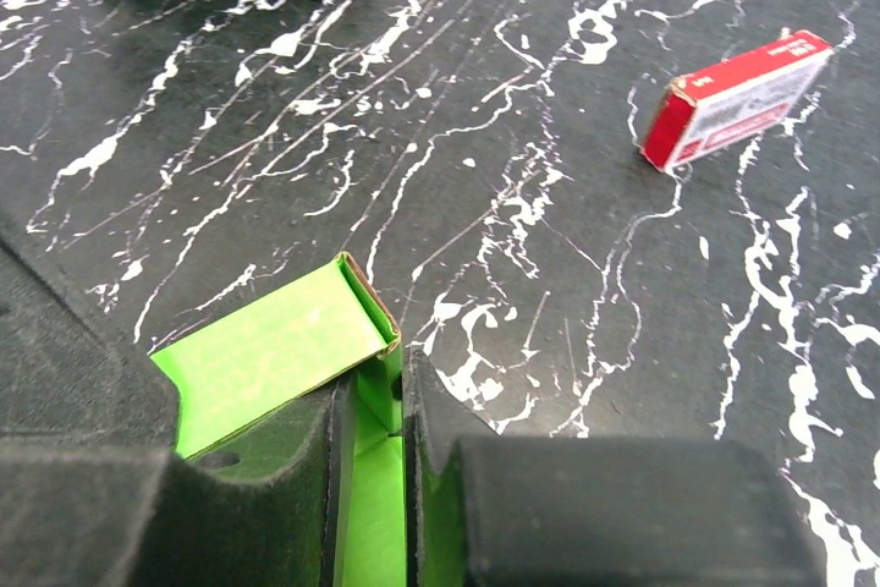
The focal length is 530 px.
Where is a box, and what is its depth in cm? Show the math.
Location: (727, 100)
Edges: (647, 134), (827, 58)
Span in the image = sqrt((827 - 647)^2 + (134 - 58)^2) = 195 px
Real span: about 7.6 cm
Distance from the camera = focal length * real span / span in the image = 530 * 7.6 / 195 = 20.7 cm
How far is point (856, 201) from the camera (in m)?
0.222
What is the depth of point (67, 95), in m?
0.257
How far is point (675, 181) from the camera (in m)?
0.227
